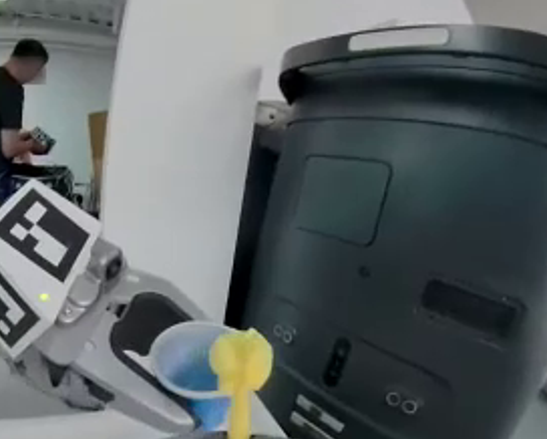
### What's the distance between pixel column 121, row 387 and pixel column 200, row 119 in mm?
Close to 424 millimeters.

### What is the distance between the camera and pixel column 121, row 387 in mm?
Maybe 154 millimeters.

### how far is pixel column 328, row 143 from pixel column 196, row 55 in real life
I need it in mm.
Just about 252 millimeters.

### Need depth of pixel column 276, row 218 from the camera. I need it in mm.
That's 573 millimeters.

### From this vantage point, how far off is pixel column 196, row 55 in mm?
I'd estimate 460 millimeters.

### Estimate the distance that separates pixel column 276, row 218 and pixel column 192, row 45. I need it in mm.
Looks like 328 millimeters.

